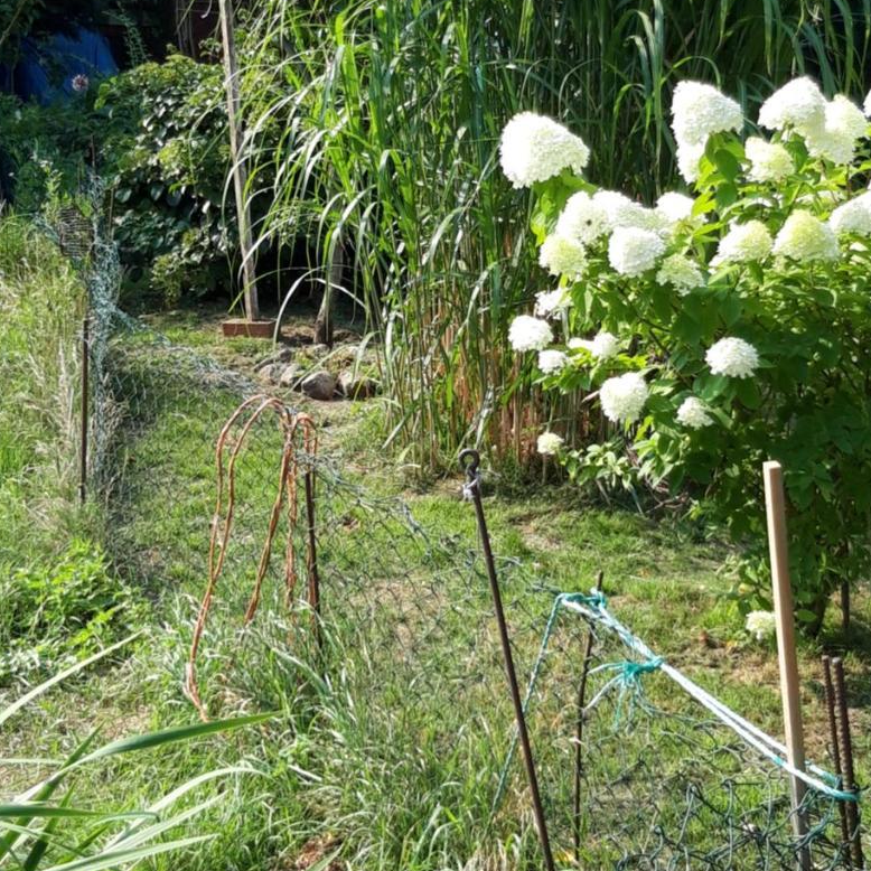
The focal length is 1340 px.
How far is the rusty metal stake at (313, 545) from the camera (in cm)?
297.9
